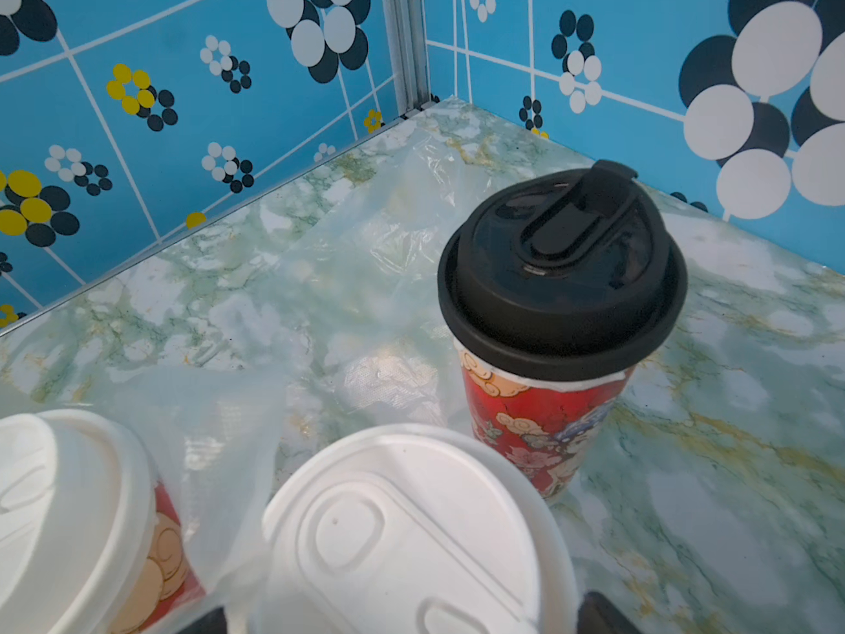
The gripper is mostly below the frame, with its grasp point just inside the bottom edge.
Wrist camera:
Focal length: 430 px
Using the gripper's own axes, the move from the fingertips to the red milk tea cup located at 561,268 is fifty-eight millimetres right, fifty-one millimetres up and eighty-seven millimetres forward.
